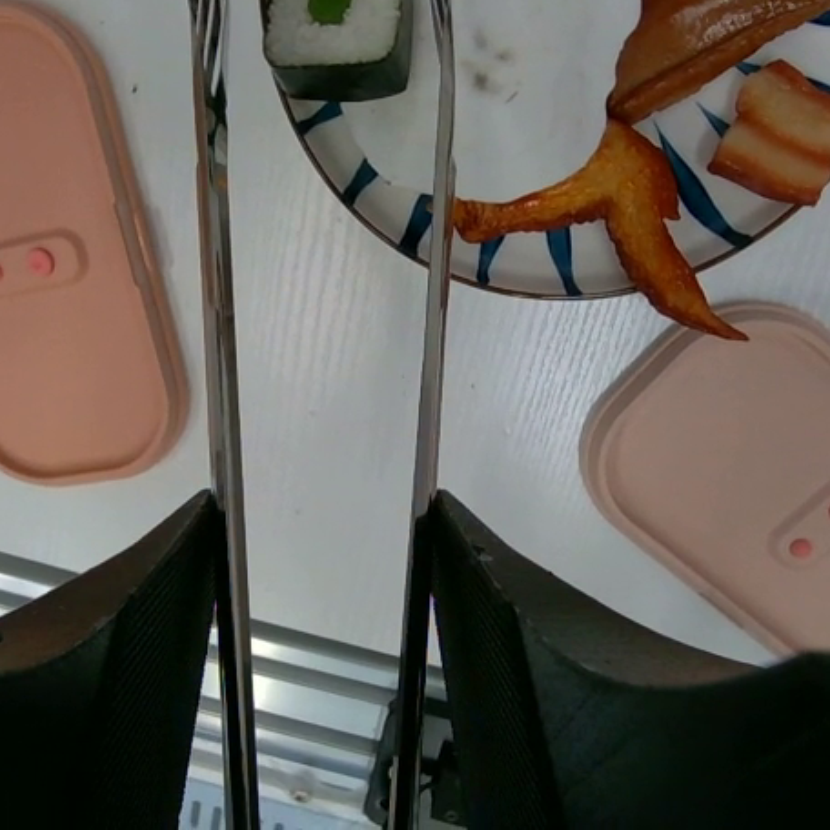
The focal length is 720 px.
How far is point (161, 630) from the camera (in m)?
0.09
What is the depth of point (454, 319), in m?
0.27
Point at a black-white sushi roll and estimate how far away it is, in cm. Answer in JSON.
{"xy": [335, 15], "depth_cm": 21.0}
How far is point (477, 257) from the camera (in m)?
0.25
